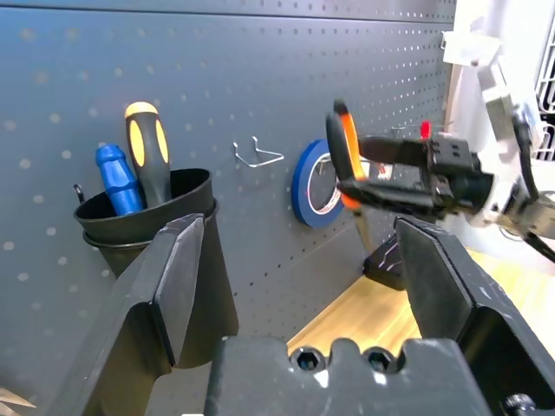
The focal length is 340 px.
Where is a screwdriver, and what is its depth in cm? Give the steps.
Location: (145, 132)
Opposite edges: (132, 157), (168, 149)
Size in the image = sqrt((168 - 132)**2 + (157 - 149)**2) = 37 px
True size ~ 2.4 cm
Depth = focal length * true size / size in the image = 340 * 2.4 / 37 = 22.1 cm
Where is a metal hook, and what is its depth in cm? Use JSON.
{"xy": [280, 156], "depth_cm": 38.7}
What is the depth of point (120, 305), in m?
0.076
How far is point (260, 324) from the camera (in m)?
0.432
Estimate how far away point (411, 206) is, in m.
0.276
